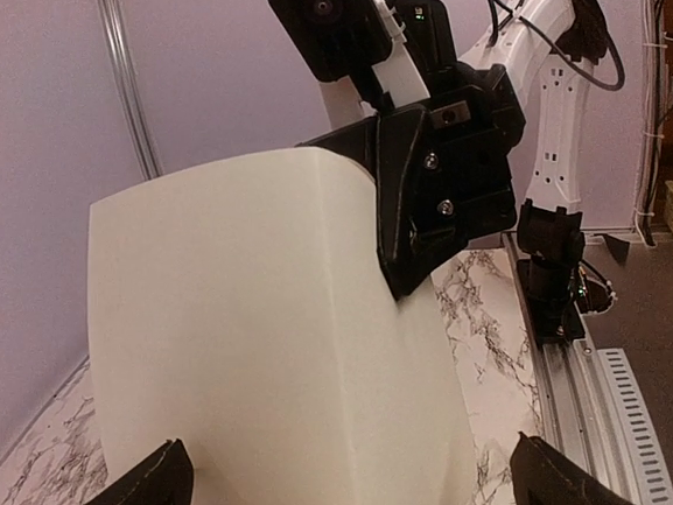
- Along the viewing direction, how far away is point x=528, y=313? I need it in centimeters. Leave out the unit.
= 49.6
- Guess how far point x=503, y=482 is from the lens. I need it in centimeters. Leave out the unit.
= 29.8
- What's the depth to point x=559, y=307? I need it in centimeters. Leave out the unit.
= 47.0
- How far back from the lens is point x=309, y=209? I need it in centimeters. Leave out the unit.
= 9.7
